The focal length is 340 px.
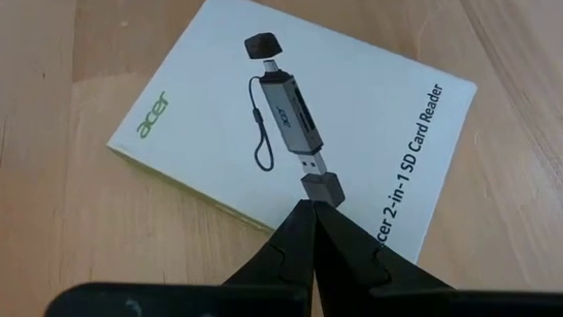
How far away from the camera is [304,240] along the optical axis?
76 millimetres

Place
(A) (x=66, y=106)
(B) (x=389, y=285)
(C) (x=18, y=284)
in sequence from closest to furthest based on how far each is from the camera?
(B) (x=389, y=285) → (C) (x=18, y=284) → (A) (x=66, y=106)

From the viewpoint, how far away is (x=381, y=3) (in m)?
0.14

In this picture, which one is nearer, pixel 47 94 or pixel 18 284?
pixel 18 284

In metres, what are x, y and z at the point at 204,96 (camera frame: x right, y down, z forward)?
(-0.026, -0.021, 0.110)

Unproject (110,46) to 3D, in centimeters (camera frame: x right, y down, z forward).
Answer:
(-6.9, -4.5, 13.2)

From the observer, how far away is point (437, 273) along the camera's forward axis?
104 millimetres

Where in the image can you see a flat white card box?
(300, 125)

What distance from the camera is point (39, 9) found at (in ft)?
0.45

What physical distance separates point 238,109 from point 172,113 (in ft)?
0.07

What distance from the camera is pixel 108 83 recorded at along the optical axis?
12.7cm

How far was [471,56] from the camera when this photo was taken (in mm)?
128

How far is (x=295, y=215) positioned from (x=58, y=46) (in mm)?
120

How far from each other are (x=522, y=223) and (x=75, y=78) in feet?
0.55

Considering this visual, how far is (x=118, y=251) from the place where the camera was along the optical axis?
0.11m

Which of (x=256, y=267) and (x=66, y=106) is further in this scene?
(x=66, y=106)

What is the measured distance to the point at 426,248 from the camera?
10.7cm
